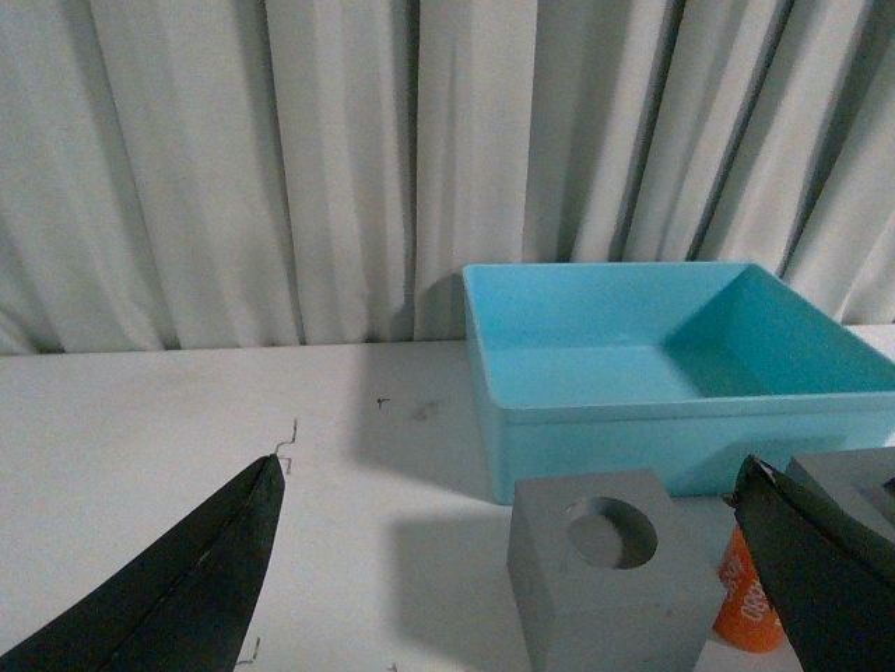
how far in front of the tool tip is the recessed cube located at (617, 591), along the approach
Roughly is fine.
Approx. 0.10 metres
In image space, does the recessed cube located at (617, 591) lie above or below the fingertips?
Below
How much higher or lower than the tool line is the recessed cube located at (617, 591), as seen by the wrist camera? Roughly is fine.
Down: 0.18 metres
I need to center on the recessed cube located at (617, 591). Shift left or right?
Right
